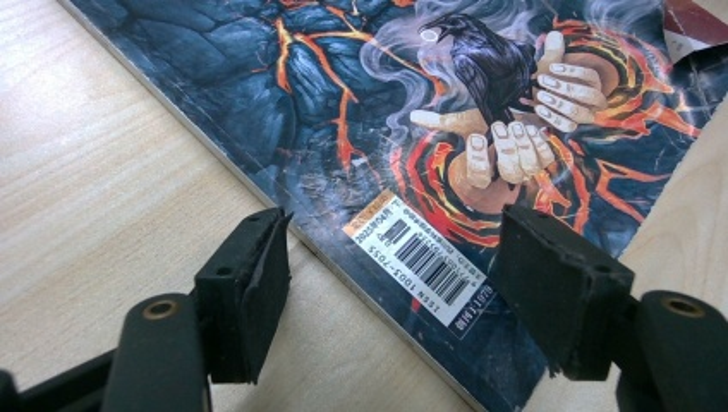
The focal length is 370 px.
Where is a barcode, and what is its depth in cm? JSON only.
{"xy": [416, 253], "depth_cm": 10.0}
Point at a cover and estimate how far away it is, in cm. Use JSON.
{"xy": [400, 114], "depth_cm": 12.3}
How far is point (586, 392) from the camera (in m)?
0.103
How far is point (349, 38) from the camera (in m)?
0.143
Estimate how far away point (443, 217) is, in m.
0.102
